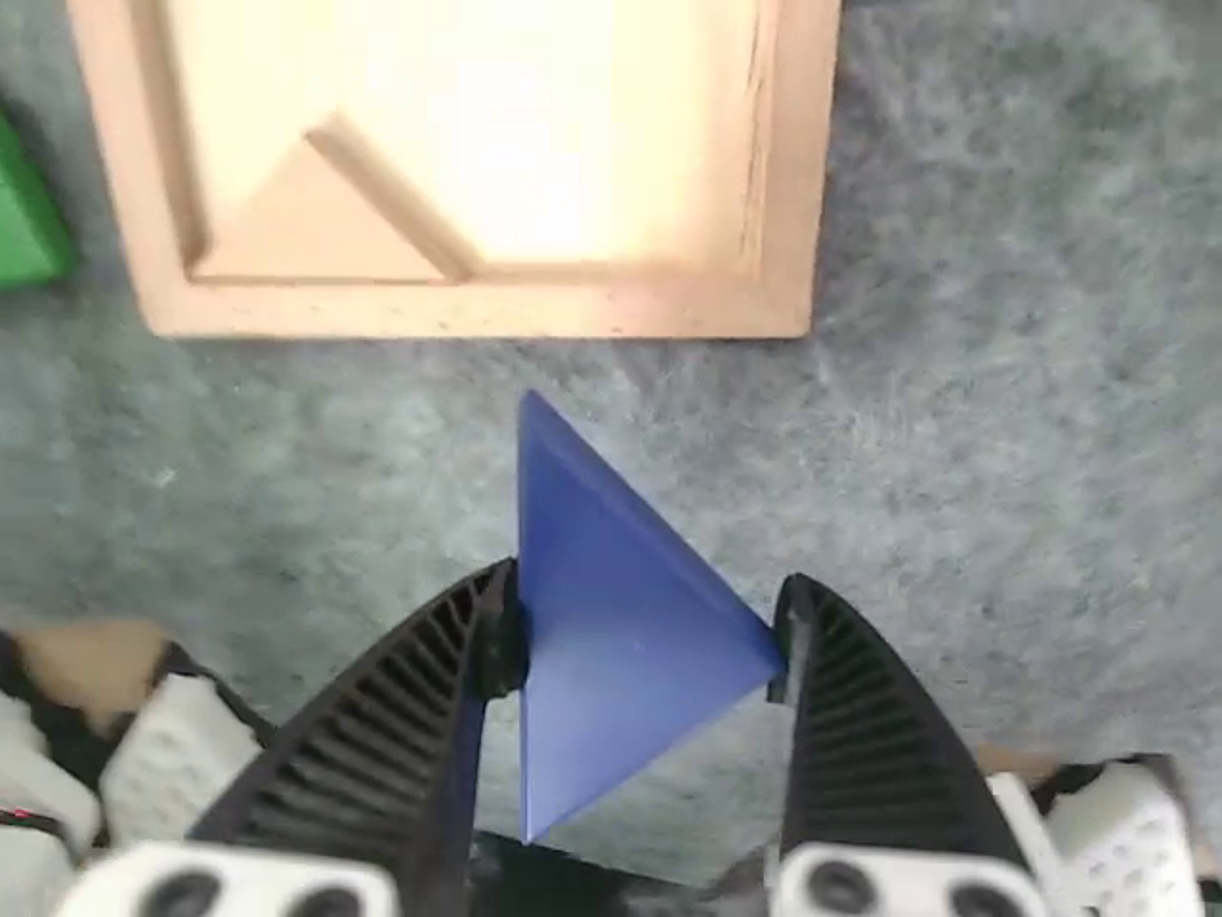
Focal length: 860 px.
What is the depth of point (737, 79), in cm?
14.9
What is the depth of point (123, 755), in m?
0.209
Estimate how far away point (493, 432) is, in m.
0.181
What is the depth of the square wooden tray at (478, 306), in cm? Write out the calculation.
True size ≈ 12.6 cm
Edge pixels: (105, 169), (825, 169)
Size in pixels = 825 − 105 = 720 px
Depth = focal length × true size ÷ size in pixels = 860 × 12.6 ÷ 720 = 15.1 cm
